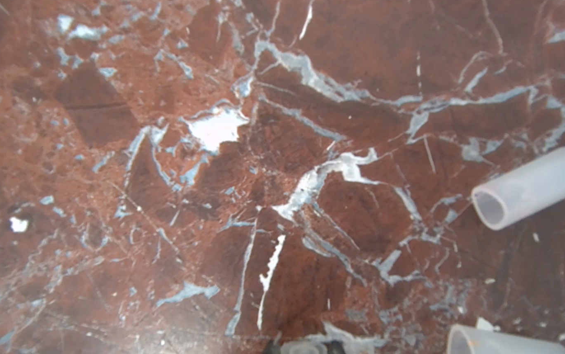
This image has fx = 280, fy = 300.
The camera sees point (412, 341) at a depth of 9.3cm.
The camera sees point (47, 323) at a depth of 10.1cm.
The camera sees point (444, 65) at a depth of 10.7cm.
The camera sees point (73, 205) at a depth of 10.6cm.
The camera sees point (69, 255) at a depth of 10.4cm.
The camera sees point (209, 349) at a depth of 9.7cm.
